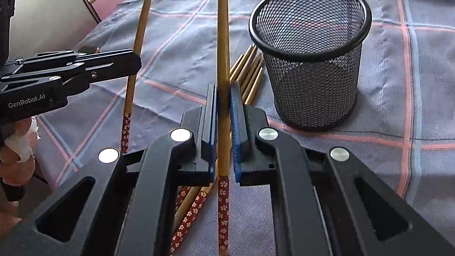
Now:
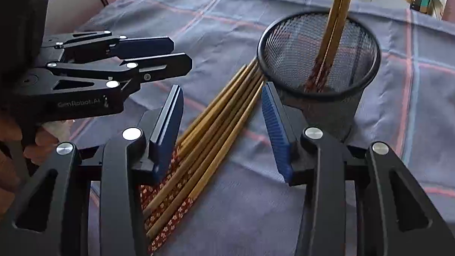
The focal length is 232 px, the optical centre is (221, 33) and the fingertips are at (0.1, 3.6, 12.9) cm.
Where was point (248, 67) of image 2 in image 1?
[245, 55]
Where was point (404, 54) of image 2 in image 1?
[398, 22]
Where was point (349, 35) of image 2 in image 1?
[338, 2]
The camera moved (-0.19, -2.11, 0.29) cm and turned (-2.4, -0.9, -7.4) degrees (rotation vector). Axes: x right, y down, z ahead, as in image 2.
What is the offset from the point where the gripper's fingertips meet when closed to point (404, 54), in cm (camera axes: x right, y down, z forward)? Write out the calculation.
Same point in image 1: (398, 22)
Lens distortion: too large to triangulate
Depth by eye ≈ 22.1 cm
Right of the camera ≈ 22.7 cm
Down from the camera ≈ 2.6 cm
From the fingertips = (right, down, depth) - fingertips = (22.7, 2.6, 22.1) - (0.1, 3.6, 12.9) = (22.6, -1.0, 9.2) cm
Between the fingers? no
